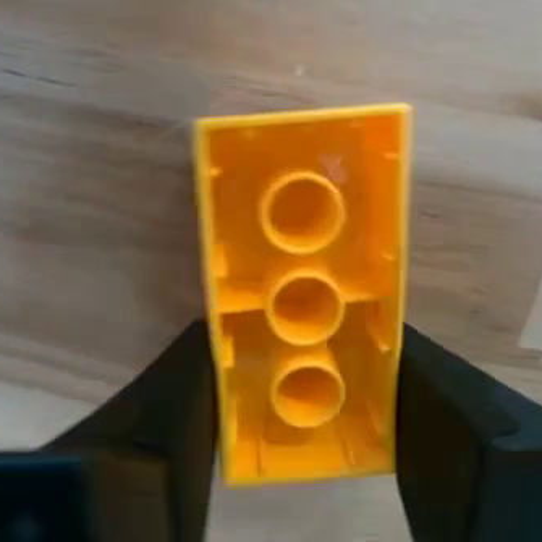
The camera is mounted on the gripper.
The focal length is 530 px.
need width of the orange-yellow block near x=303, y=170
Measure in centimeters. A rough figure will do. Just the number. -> 3
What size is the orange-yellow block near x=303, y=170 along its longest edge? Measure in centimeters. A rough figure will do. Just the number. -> 6
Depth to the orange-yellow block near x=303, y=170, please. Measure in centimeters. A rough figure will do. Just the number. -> 8
